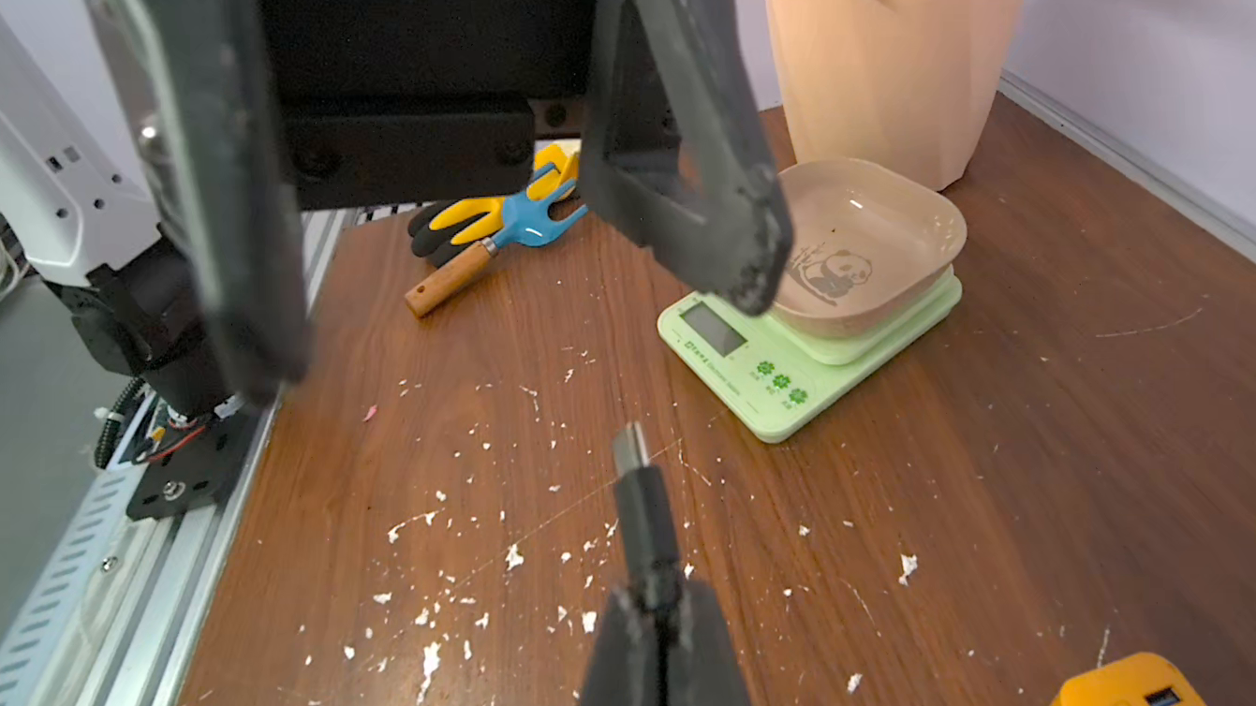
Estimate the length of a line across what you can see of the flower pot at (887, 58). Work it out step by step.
True span ~ 16.7 cm
Opposite edges: (773, 49), (1006, 57)
Span in the image = sqrt((1006 - 773)**2 + (57 - 49)**2) = 233 px
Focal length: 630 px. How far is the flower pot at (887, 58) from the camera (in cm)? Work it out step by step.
Distance = focal length * true span / span in the image = 630 * 16.7 / 233 = 45.2 cm
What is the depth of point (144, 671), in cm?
36.4
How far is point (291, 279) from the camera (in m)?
0.074
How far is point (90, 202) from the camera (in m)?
0.391
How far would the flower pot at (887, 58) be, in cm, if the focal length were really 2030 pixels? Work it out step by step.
Distance = focal length * true span / span in the image = 2030 * 16.7 / 233 = 145.5 cm
